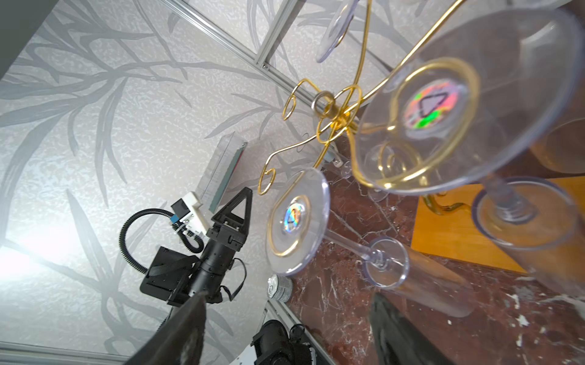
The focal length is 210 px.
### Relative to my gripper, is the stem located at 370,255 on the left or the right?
Right.

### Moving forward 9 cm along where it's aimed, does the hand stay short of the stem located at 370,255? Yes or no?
No.

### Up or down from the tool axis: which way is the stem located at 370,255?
Down.

